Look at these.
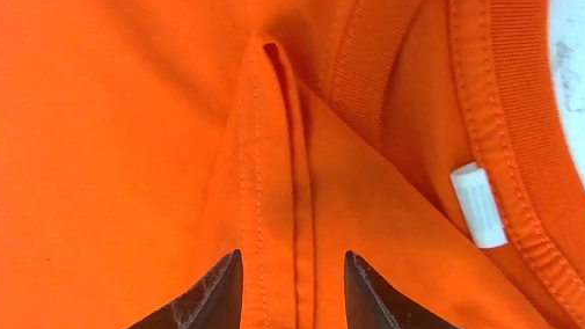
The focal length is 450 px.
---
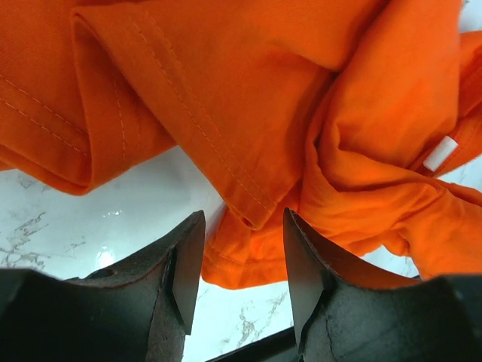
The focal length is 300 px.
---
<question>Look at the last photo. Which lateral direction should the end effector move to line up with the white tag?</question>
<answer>Right</answer>
